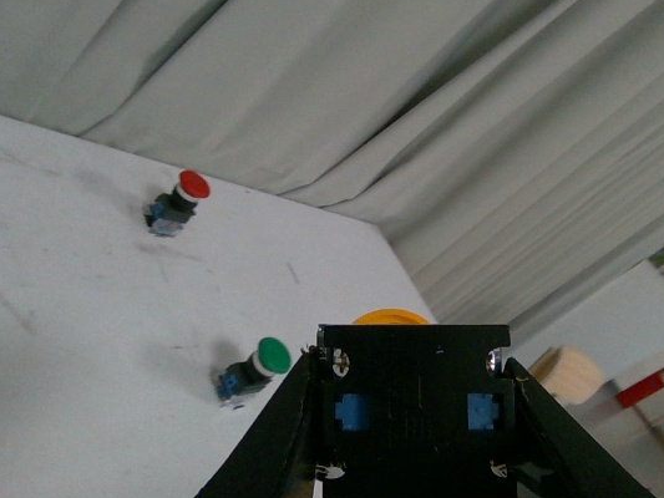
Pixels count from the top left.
Tell me the distance from the viewpoint to the spot at (464, 16). 61.1 cm
Distance, the spot at (136, 187) to the spot at (464, 16)? 44.8 cm
how far away is the spot at (198, 51) from the camera in this shot 50.6 cm
Does the spot at (334, 273) sit beyond the 100 cm mark from the camera? Return a boolean. false
How much farther away does the spot at (416, 284) sit than the spot at (193, 89)? 72.2 cm
What's the straight distance from the spot at (198, 51) over to the spot at (334, 273)? 41.4 cm
Give me the direct distance from the spot at (487, 199) to the spot at (416, 284). 34.0 cm
Is the spot at (136, 187) nearer than 80 cm to the camera or not? Return a boolean. true
